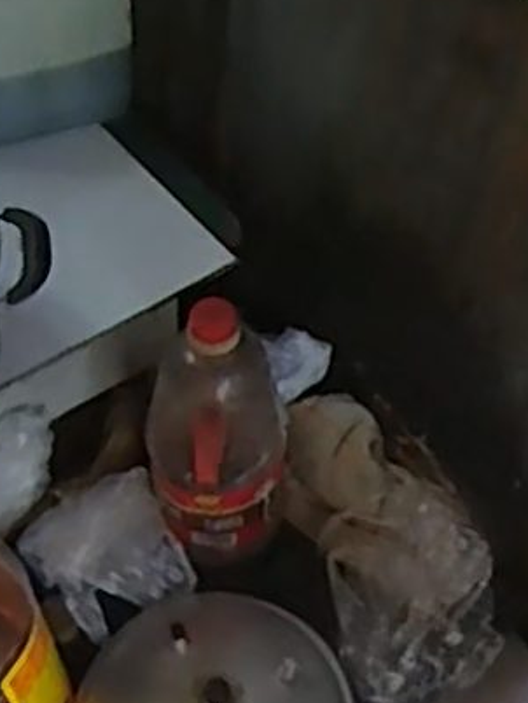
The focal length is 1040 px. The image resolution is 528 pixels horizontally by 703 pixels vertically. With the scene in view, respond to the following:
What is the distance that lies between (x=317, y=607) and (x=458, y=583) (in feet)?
0.670

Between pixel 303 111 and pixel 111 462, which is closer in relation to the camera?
pixel 303 111

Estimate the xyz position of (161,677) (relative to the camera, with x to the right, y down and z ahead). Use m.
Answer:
(-0.088, 0.285, 0.915)

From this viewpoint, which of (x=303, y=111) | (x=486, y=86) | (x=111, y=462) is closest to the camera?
(x=486, y=86)

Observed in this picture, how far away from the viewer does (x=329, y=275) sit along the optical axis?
0.947 m

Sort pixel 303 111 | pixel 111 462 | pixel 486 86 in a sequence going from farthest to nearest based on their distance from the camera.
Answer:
pixel 111 462, pixel 303 111, pixel 486 86

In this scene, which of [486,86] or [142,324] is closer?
[486,86]

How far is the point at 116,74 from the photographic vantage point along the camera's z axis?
0.961 m

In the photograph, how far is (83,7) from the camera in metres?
0.907

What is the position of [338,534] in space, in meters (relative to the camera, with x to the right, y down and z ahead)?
(0.069, 0.169, 0.958)

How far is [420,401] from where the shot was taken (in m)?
0.934

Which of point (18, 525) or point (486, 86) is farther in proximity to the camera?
point (18, 525)

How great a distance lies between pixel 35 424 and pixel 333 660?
33.9 centimetres

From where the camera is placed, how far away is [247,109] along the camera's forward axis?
36.45 inches

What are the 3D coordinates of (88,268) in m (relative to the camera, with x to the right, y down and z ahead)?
(-0.152, -0.072, 0.909)

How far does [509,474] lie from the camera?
2.810ft

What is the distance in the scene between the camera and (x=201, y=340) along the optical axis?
2.526 feet

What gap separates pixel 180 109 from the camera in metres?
0.960

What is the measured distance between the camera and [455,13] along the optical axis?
2.200ft

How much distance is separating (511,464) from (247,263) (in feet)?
1.113

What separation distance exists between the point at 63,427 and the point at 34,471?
0.053m

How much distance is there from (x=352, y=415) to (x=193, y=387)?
0.218m

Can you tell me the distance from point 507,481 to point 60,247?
431 millimetres
